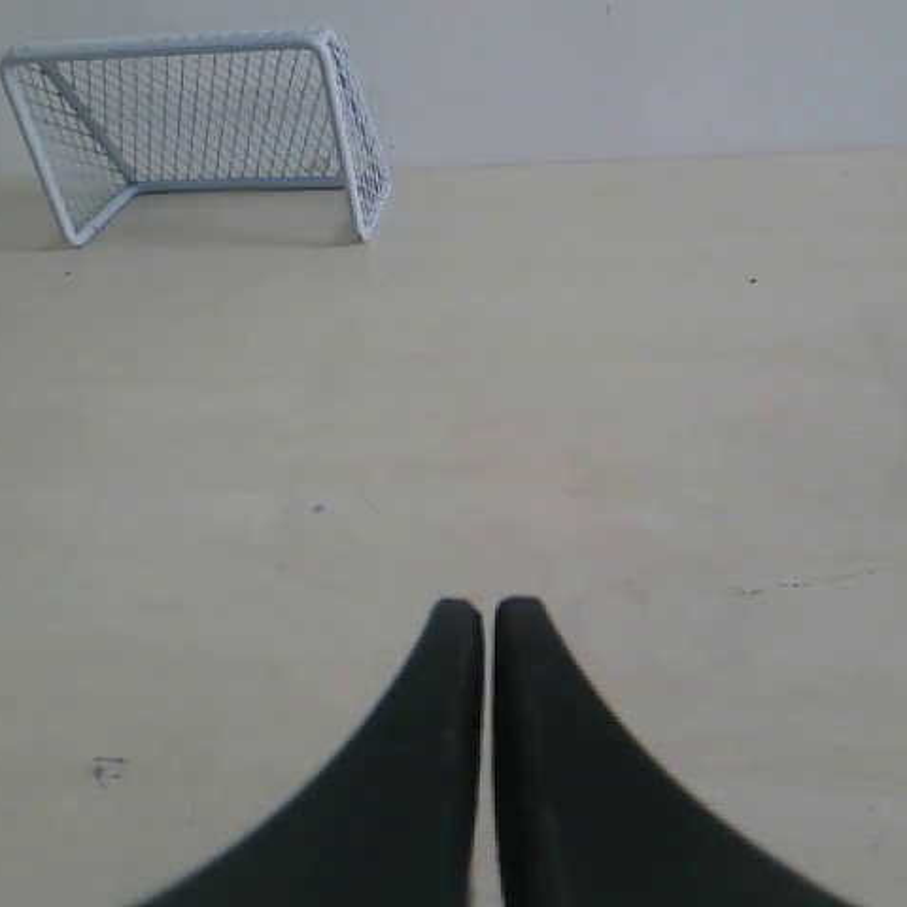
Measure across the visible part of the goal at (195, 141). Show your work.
Real size ≈ 21.5 cm
Opposite edges: (29, 151), (374, 132)
Apparent size = sqrt((374 - 29)^2 + (151 - 132)^2) = 346 px
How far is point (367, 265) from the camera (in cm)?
57.0
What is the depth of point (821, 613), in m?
0.33
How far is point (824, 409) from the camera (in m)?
0.42
